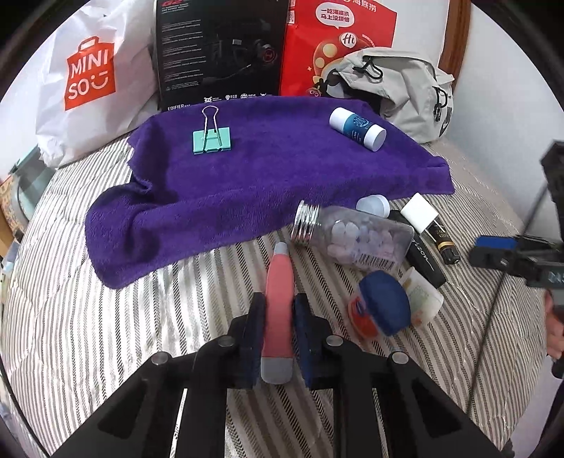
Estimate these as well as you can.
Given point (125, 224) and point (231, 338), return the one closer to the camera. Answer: Point (231, 338).
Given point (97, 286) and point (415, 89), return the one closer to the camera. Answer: Point (97, 286).
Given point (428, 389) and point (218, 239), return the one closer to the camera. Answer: Point (428, 389).
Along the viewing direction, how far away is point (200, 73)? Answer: Approximately 252 mm.
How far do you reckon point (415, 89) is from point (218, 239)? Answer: Approximately 381 mm.
